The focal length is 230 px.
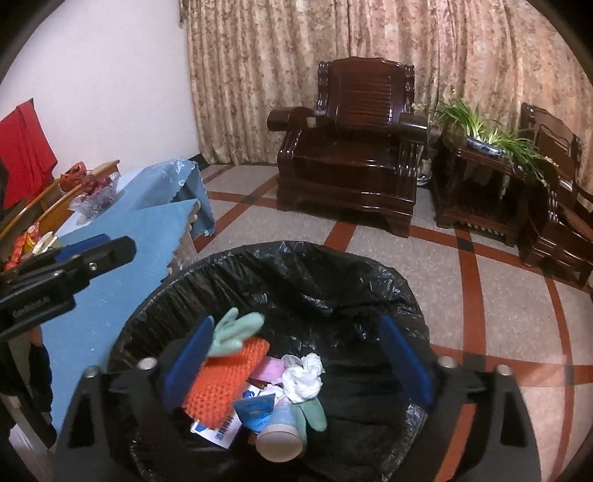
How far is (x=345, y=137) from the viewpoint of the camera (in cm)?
146.7

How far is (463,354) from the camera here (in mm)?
595

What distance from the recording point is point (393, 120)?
125.8 cm

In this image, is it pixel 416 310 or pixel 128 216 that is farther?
pixel 128 216

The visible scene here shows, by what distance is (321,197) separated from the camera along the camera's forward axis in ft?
4.019

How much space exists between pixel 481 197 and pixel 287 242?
161.5cm

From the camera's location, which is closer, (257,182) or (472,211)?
(472,211)

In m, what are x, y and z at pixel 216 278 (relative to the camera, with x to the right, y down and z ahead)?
(-0.112, 0.036, 0.304)

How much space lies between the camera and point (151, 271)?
0.342m

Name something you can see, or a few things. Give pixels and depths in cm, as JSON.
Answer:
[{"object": "black bag", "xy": [297, 271], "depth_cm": 29.9}, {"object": "paper cup", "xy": [278, 441], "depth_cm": 17.6}, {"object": "blue cloth", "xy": [133, 277], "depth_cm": 33.4}]

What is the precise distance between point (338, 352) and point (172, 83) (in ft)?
8.965

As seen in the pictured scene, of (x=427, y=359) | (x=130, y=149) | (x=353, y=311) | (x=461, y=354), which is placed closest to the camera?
(x=427, y=359)

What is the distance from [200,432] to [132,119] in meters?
2.363

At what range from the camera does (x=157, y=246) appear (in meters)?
0.397

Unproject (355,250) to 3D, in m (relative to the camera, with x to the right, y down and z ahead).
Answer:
(0.283, -0.011, 1.081)

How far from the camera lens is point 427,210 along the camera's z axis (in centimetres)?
131.2

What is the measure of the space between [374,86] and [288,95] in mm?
810

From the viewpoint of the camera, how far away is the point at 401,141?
95.3 centimetres
